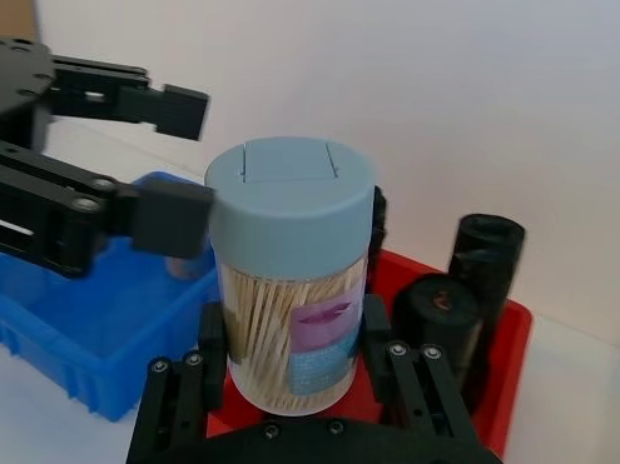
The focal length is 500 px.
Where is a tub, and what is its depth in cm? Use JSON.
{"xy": [289, 290], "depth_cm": 12.8}
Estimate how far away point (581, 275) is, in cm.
47.5
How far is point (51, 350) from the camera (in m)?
0.345
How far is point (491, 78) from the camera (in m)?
0.457
